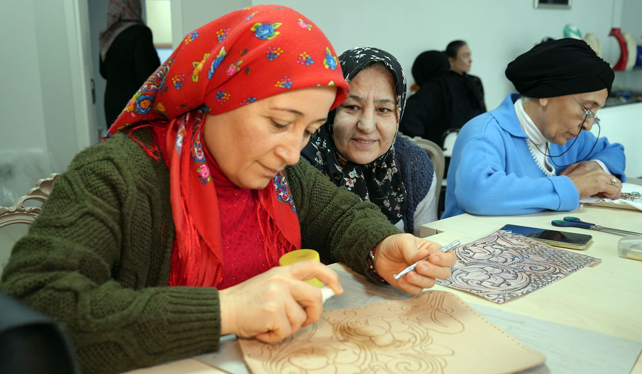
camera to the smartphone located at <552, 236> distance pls That's 1186 millimetres.
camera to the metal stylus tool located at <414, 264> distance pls That's 926 millimetres.
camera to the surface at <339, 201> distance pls That's 1092 millimetres.
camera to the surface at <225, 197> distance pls That's 995 millimetres.
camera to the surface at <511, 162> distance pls That's 1518 millimetres.
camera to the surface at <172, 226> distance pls That's 920 millimetres.
